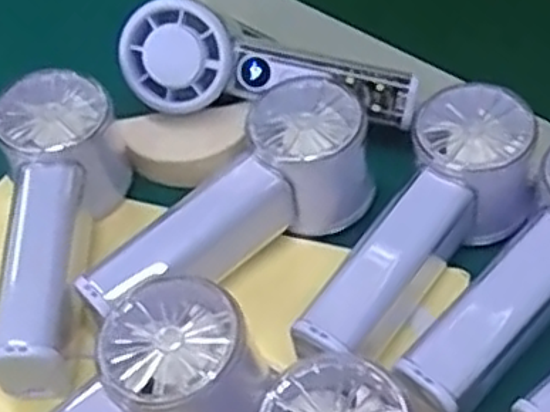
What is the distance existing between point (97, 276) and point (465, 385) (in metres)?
0.160

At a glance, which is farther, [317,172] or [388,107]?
[388,107]

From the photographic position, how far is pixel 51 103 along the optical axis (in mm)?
408

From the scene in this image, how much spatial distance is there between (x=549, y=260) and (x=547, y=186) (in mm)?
33

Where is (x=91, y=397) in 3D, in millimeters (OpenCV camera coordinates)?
(-67, 71, 315)

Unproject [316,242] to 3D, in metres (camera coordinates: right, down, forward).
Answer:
(0.020, 0.018, 0.414)

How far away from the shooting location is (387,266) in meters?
0.350

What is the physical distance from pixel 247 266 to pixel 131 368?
10.1cm

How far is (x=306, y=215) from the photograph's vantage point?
1.322 feet

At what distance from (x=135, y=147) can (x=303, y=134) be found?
0.321ft

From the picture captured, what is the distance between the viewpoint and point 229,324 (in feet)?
1.047

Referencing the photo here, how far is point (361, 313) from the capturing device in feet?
1.118

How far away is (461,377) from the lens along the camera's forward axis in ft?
1.048

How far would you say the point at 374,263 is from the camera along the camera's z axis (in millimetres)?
349

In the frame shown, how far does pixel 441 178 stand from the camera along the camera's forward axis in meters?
0.369

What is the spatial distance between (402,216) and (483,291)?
0.162 ft

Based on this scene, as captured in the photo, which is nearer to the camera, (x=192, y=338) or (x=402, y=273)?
(x=192, y=338)

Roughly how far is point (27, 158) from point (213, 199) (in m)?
0.090

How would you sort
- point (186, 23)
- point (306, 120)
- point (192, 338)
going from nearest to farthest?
1. point (192, 338)
2. point (306, 120)
3. point (186, 23)

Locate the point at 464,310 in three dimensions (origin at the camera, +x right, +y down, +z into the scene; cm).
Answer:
(7.6, 4.2, 33.4)

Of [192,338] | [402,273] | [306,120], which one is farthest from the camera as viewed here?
[306,120]

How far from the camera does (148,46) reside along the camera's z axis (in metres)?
0.432

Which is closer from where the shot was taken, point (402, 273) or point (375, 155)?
point (402, 273)
